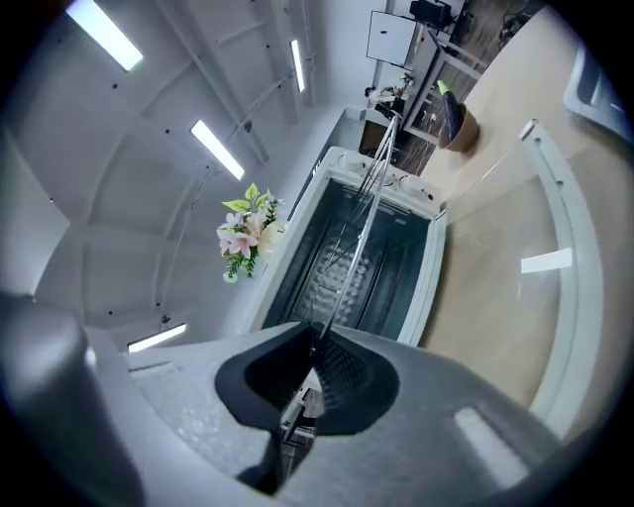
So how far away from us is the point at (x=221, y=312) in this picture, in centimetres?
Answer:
Approx. 317.4 cm.
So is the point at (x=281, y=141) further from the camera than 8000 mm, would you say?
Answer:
Nope.
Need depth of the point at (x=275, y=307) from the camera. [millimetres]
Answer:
Approx. 238 mm.
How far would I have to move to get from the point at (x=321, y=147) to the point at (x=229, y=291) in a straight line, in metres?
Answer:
Approx. 4.300 m.
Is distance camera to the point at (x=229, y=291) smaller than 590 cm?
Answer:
Yep.
